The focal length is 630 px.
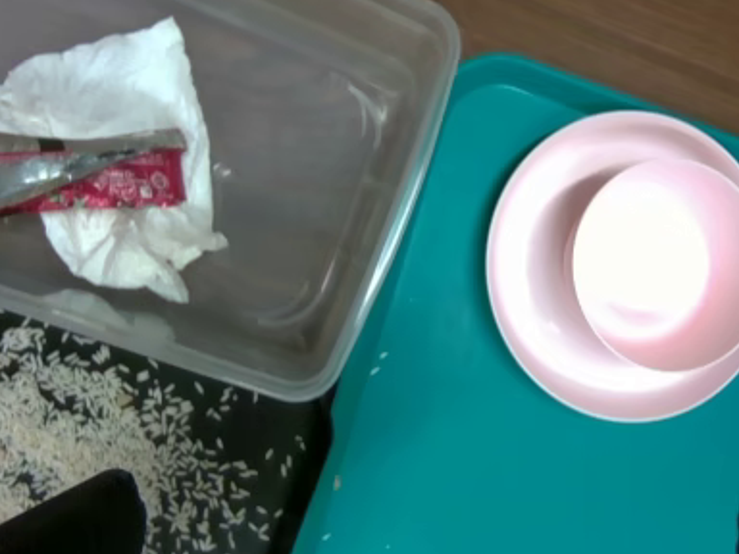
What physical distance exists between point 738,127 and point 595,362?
0.187 metres

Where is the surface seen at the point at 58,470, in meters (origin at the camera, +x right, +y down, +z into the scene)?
(-0.169, 0.106, 0.362)

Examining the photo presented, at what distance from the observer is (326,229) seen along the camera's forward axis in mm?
374

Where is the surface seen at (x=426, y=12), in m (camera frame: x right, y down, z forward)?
(0.025, -0.116, 0.273)

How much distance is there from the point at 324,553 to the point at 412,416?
0.094m

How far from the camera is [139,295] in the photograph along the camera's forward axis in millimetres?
345

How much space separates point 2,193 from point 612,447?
35.0cm

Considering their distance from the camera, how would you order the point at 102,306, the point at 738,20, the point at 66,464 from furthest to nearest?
the point at 738,20, the point at 66,464, the point at 102,306

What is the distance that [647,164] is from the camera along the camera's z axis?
35.1 cm

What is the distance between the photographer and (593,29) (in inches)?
15.21

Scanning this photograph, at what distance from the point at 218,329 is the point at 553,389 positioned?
196 millimetres

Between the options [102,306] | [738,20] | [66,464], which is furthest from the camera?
[738,20]

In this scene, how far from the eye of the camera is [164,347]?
272 mm

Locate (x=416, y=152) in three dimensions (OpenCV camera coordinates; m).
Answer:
(0.021, -0.054, 0.273)

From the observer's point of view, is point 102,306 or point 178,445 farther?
point 178,445

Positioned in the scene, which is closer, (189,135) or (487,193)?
(189,135)

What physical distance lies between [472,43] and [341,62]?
0.082 metres

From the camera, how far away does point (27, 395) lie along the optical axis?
36.2 cm

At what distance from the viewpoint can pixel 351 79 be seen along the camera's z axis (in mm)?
375

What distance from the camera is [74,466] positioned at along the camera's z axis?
36.2cm

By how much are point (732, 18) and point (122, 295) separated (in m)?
0.414

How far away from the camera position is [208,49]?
1.226ft
